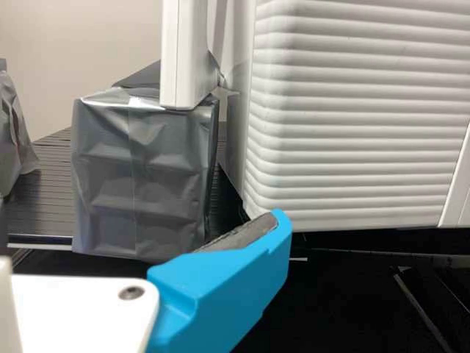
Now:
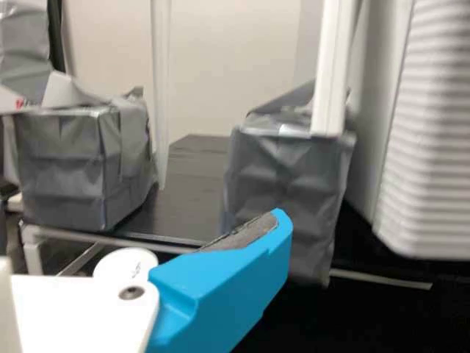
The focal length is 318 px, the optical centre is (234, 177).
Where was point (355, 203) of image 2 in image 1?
[231, 179]
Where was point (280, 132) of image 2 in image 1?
[129, 104]
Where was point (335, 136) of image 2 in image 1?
[187, 109]
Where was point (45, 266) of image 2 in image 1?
out of view
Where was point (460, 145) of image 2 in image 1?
[307, 117]
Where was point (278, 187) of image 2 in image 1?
[135, 169]
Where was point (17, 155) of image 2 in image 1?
out of view
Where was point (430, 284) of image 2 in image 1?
[305, 256]
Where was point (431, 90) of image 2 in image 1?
[275, 58]
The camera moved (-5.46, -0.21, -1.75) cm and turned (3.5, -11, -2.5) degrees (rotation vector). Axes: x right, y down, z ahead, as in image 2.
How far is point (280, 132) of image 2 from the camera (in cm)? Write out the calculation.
Match in image 1: (129, 104)
Lens distortion: small
Without the rotation = (129, 104) rotated by (-3.5, 11, 2.5) degrees = (197, 124)
Parallax in x = 197 − 280 = -83 px
Pixels from centre = 197 − 234 = -37 px
Depth = (focal length × move right − pixels from centre × move ahead) / parallax = (318 × (-5.46) − (-37) × (-1.75)) / (-83) = (-1736.28 − 64.75) / (-83) = -1801.03 / (-83) = 21.7 cm
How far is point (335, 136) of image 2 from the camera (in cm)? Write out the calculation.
Match in image 1: (187, 109)
Lens distortion: small
Without the rotation = (187, 109) rotated by (-3.5, 11, 2.5) degrees = (251, 129)
Parallax in x = 251 − 335 = -84 px
Pixels from centre = 251 − 234 = 17 px
Depth = (focal length × move right − pixels from centre × move ahead) / parallax = (318 × (-5.46) − 17 × (-1.75)) / (-84) = (-1736.28 − (-29.75)) / (-84) = -1706.53 / (-84) = 20.3 cm
